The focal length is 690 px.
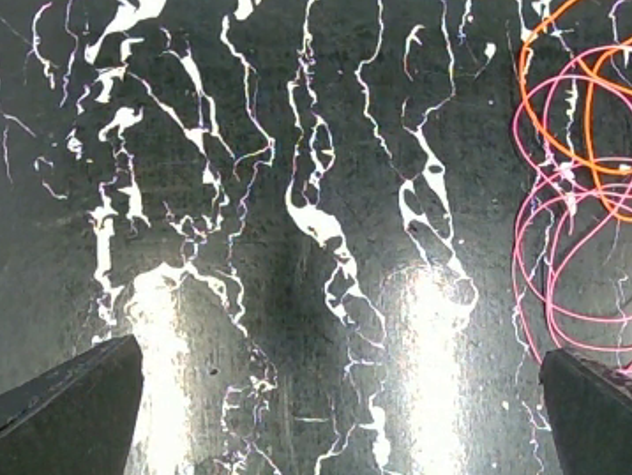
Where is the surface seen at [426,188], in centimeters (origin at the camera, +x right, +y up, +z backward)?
(5.4, 2.4, -33.6)

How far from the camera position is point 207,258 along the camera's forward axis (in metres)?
0.331

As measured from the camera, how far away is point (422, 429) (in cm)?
32.9

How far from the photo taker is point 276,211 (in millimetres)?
333

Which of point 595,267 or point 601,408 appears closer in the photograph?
point 601,408

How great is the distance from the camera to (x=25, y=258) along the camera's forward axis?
0.328m

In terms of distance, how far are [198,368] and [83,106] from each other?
13.4cm

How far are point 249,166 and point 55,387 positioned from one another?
231 millimetres

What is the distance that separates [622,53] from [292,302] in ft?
0.682

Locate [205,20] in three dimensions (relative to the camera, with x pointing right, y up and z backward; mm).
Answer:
(-52, 103, -337)

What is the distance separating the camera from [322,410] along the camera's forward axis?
1.077 ft

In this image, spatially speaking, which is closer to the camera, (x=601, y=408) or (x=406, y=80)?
(x=601, y=408)

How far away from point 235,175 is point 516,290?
148mm

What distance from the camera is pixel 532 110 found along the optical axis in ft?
1.115

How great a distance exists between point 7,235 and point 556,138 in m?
0.268

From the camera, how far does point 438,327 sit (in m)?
0.332

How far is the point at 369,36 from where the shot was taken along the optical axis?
1.114ft

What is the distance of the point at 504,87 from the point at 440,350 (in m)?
0.134

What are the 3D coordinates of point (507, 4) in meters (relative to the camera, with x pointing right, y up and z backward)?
(0.096, 0.116, -0.343)

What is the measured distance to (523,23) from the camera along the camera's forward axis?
1.124ft
